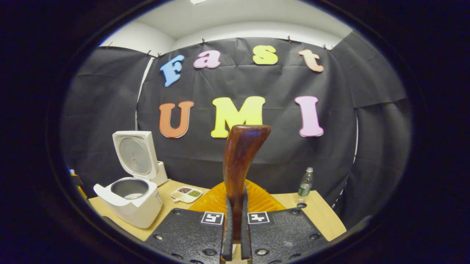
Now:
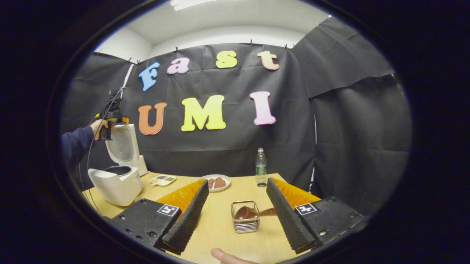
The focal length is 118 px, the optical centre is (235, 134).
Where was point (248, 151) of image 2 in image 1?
[289, 165]
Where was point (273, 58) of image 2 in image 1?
[316, 59]
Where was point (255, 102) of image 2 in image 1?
[301, 109]
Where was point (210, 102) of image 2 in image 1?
[247, 105]
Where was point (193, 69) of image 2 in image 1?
[225, 64]
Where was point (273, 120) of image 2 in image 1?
[321, 132]
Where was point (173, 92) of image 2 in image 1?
[202, 90]
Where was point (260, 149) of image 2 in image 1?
[310, 169]
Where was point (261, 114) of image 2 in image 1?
[308, 124]
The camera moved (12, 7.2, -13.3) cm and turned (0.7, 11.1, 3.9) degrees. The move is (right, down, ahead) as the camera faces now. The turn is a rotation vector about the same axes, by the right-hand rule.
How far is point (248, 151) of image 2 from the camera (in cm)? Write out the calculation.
In image 1: (289, 165)
Lens distortion: too large to triangulate
Estimated depth ≈ 83.4 cm
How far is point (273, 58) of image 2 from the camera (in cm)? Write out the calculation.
In image 1: (316, 59)
Lens distortion: too large to triangulate
Estimated depth ≈ 85.3 cm
